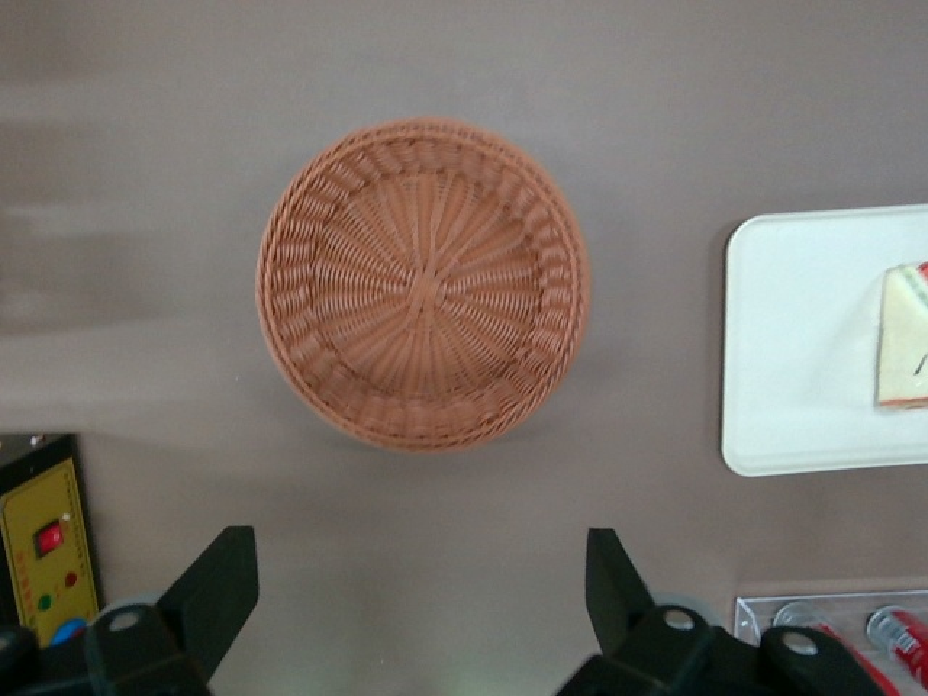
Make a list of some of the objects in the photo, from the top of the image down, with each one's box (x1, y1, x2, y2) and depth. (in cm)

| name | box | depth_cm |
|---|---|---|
| round wicker basket | [257, 119, 590, 451] | 53.5 |
| white rectangular tray | [722, 204, 928, 476] | 55.5 |
| yellow control box | [0, 435, 102, 647] | 51.5 |

